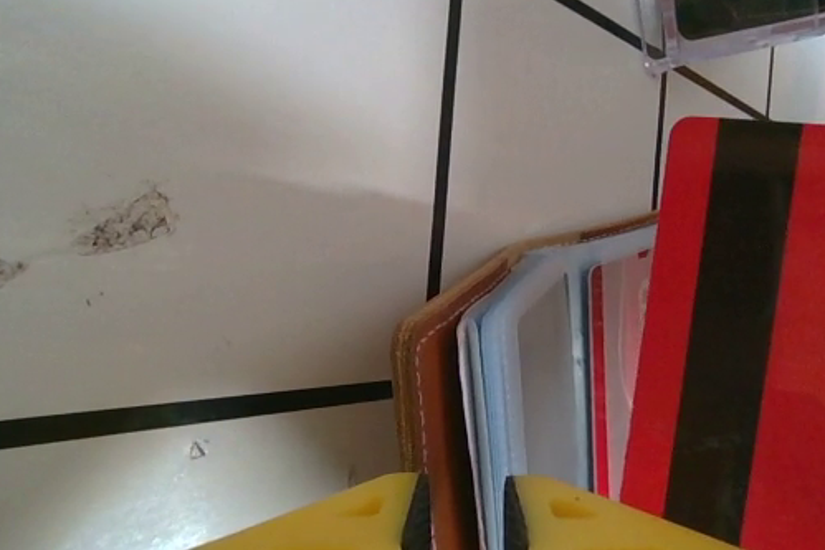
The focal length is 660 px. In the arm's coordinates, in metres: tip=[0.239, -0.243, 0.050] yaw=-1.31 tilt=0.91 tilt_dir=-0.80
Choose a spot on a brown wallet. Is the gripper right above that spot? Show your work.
Brown wallet: at (430, 412)
Spot straight below the gripper: (297, 440)
Offset right in the image: about 0.016 m
Offset up in the image: about 0.005 m
Image right, in the arm's axes = (cos(yaw), sin(yaw)) = (cos(-1.31), sin(-1.31)) = (0.258, -0.966)
Image up, in the arm's axes = (-sin(yaw), cos(yaw)) = (0.966, 0.258)
Move = offset right * image right + offset up * image up = 0.016 * (0.258, -0.966) + 0.005 * (0.966, 0.258) = (0.009, -0.014) m
Target = tip + move = (0.239, -0.243) + (0.009, -0.014) = (0.248, -0.257) m
Distance to move = sqrt(0.009^2 + (-0.014)^2) = 0.017 m
Lined up (within 0.02 m)? 0.017 < 0.02, so yes
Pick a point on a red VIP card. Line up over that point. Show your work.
Red VIP card: at (815, 349)
Spot straight below the gripper: (297, 440)
Offset right in the image: about 0.030 m
Offset up in the image: about 0.022 m
Image right, in the arm's axes = (cos(yaw), sin(yaw)) = (cos(-1.31), sin(-1.31)) = (0.258, -0.966)
Image up, in the arm's axes = (-sin(yaw), cos(yaw)) = (0.966, 0.258)
Move = offset right * image right + offset up * image up = 0.030 * (0.258, -0.966) + 0.022 * (0.966, 0.258) = (0.029, -0.023) m
Target = tip + move = (0.239, -0.243) + (0.029, -0.023) = (0.268, -0.266) m
Distance to move = sqrt(0.029^2 + (-0.023)^2) = 0.037 m
Lined up already (within 0.02 m)? 0.037 >= 0.02, so no
